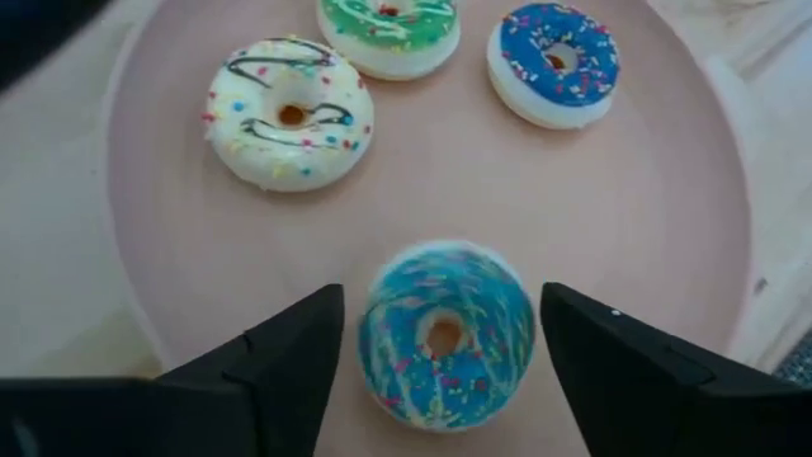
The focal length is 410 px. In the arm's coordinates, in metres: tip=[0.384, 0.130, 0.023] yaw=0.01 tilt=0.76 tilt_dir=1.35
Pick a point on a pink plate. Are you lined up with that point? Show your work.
Pink plate: pixel (660, 254)
Going straight down, the gripper lands at: (446, 304)
Offset right in the image ≈ 0.077 m
Offset up in the image ≈ 0.021 m
Image right, in the arm's axes = (cos(yaw), sin(yaw)) = (cos(0.01), sin(0.01)) = (1.000, 0.010)
Image up, in the arm's axes = (-sin(yaw), cos(yaw)) = (-0.010, 1.000)
Move = offset right × image right + offset up × image up = 0.077 × (1.000, 0.010) + 0.021 × (-0.010, 1.000) = (0.077, 0.022) m
Target = tip + move = (0.384, 0.130) + (0.077, 0.022) = (0.461, 0.152) m
Length of the move = √(0.077² + 0.022²) = 0.080 m
Lined up (within 0.02 m)? 0.080 ≥ 0.02, so no
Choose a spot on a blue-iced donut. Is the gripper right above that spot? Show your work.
Blue-iced donut: pixel (443, 337)
Going straight down, the gripper lands at: (446, 304)
Offset right in the image ≈ -0.002 m
Offset up in the image ≈ -0.009 m
Image right, in the arm's axes = (cos(yaw), sin(yaw)) = (cos(0.01), sin(0.01)) = (1.000, 0.010)
Image up, in the arm's axes = (-sin(yaw), cos(yaw)) = (-0.010, 1.000)
Move = offset right × image right + offset up × image up = -0.002 × (1.000, 0.010) + (-0.009) × (-0.010, 1.000) = (-0.002, -0.009) m
Target = tip + move = (0.384, 0.130) + (-0.002, -0.009) = (0.382, 0.121) m
Length of the move = √((-0.002)² + (-0.009)²) = 0.009 m
Lined up (within 0.02 m)? 0.009 < 0.02, so yes
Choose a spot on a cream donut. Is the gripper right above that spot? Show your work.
Cream donut: pixel (291, 113)
Going straight down, the gripper lands at: (446, 304)
Offset right in the image ≈ -0.045 m
Offset up in the image ≈ 0.052 m
Image right, in the arm's axes = (cos(yaw), sin(yaw)) = (cos(0.01), sin(0.01)) = (1.000, 0.010)
Image up, in the arm's axes = (-sin(yaw), cos(yaw)) = (-0.010, 1.000)
Move = offset right × image right + offset up × image up = -0.045 × (1.000, 0.010) + 0.052 × (-0.010, 1.000) = (-0.046, 0.052) m
Target = tip + move = (0.384, 0.130) + (-0.046, 0.052) = (0.338, 0.182) m
Length of the move = √((-0.046)² + 0.052²) = 0.069 m
Lined up (within 0.02 m)? 0.069 ≥ 0.02, so no
